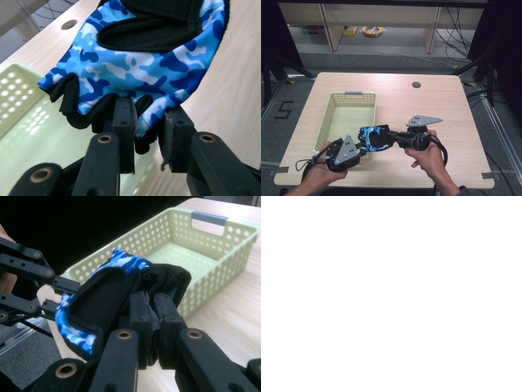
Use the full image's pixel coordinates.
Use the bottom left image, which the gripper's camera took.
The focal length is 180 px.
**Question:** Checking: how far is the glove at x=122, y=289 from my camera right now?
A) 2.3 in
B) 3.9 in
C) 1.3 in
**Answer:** B) 3.9 in

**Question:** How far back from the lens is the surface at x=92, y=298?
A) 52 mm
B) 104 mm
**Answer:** B) 104 mm

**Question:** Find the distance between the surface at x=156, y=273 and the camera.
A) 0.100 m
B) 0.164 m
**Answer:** A) 0.100 m

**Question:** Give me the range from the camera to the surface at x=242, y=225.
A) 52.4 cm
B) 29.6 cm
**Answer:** B) 29.6 cm

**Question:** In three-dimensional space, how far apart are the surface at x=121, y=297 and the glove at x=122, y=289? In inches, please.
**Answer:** 0.2 in

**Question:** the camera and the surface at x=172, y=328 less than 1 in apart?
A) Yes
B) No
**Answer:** B) No

